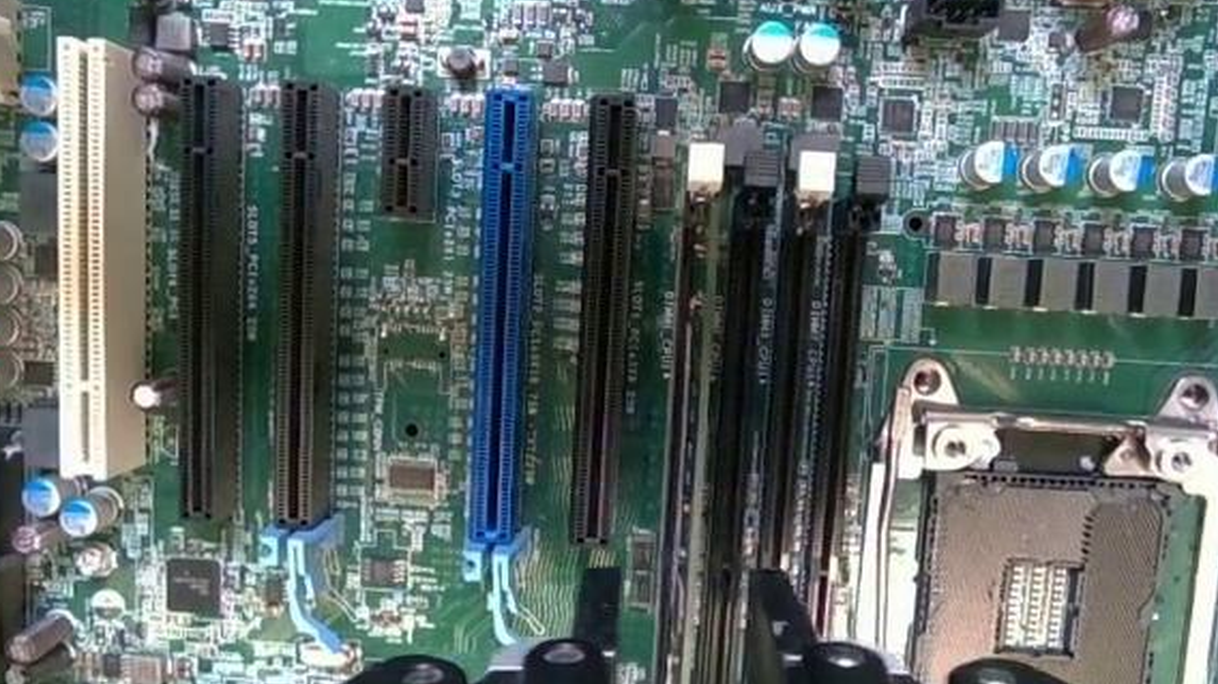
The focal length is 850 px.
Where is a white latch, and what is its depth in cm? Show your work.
Pixel: (708, 161)
Opposite edges: (705, 142), (705, 198)
Apparent size = 198 - 142 = 56 px
True size ~ 1.0 cm
Distance from the camera = focal length * true size / apparent size = 850 * 1.0 / 56 = 15.2 cm
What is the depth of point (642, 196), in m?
0.175
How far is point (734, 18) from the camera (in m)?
0.171
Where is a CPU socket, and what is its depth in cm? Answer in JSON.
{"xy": [1041, 562], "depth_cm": 17.8}
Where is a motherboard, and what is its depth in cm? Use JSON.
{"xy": [432, 389], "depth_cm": 18.0}
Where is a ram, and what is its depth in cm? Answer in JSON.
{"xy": [697, 477], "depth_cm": 17.8}
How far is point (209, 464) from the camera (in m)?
0.174
